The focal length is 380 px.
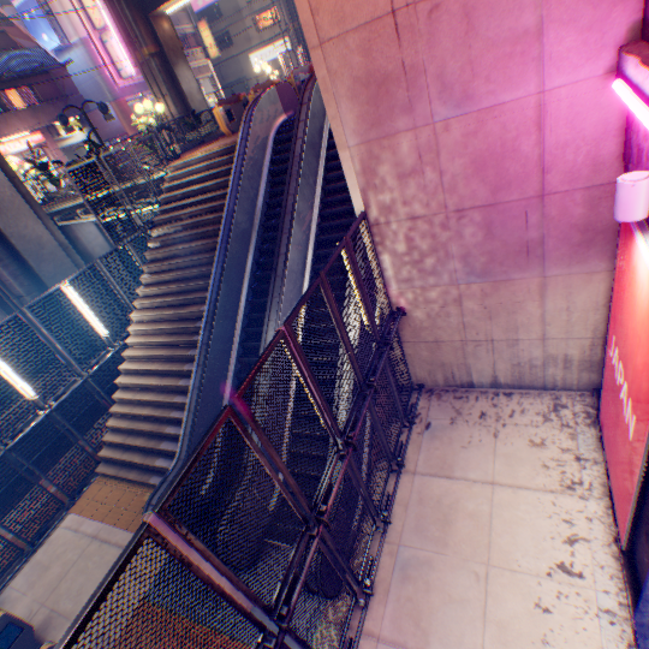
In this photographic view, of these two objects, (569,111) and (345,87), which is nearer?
(569,111)

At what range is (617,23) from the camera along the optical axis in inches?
192

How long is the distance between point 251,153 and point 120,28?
1813cm

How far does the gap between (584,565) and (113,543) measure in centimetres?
982

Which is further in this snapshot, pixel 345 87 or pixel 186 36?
pixel 186 36

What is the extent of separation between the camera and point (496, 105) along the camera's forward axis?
5.81 m

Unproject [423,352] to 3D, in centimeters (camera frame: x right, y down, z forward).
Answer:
(239, 71, 923)

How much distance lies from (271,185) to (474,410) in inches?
344

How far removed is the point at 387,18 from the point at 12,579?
14086mm

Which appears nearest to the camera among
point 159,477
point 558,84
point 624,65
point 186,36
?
point 624,65

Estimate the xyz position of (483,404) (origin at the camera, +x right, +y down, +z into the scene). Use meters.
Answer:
(3.72, 1.89, 8.86)

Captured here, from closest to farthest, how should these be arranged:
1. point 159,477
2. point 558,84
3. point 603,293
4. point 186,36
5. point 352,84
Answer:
point 558,84 < point 352,84 < point 603,293 < point 159,477 < point 186,36

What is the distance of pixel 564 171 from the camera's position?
5998 mm

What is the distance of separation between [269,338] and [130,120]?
3695cm

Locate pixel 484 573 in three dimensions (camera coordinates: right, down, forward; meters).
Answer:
(2.64, 4.12, 6.12)

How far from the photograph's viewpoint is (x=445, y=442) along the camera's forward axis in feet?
27.4

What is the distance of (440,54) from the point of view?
5.70m

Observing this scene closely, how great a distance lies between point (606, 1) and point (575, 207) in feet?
8.37

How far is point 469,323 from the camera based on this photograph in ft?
27.1

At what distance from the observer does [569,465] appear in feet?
23.3

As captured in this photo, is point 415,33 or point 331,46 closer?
point 415,33

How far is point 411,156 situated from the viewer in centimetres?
667

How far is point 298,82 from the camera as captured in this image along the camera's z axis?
13.8 metres
